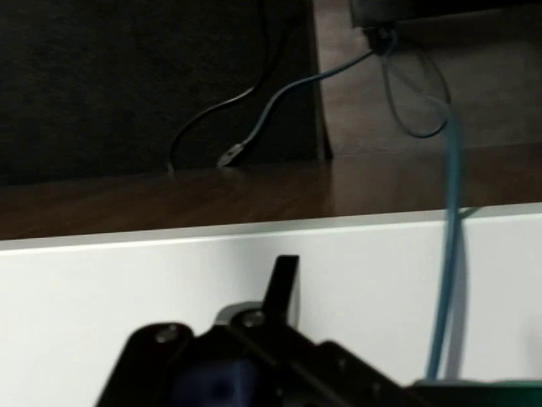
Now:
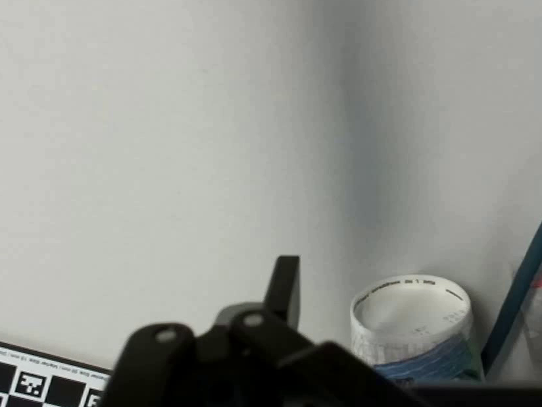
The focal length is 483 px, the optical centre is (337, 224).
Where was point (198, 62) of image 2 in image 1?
[180, 316]
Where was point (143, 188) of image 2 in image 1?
hidden
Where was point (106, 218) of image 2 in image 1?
out of view
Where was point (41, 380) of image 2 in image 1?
out of view
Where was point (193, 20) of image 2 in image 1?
[176, 293]
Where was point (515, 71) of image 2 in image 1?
[379, 311]
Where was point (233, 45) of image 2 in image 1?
[200, 305]
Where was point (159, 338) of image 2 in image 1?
on the gripper
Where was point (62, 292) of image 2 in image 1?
out of view
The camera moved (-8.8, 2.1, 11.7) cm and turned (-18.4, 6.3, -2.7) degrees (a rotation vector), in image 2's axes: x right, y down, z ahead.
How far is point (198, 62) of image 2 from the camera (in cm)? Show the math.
Same point in image 1: (180, 316)
Lens distortion: small
With the camera's turn undone = (180, 316) rotated by (18.4, -6.3, 2.7) degrees = (119, 151)
Parallax in y = 151 - 62 = 89 px
Pixels from centre = 151 - 224 = -73 px
Depth = (focal length × move down - pixels from centre × move ahead) / parallax = (483 × 2.1 - (-73) × 11.7) / 89 = (1014.3 - (-854.1)) / 89 = 1868.4 / 89 = 21.0 cm
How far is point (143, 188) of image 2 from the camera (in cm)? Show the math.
Same point in image 1: hidden, so can't triangulate
Depth ≈ 24.1 cm
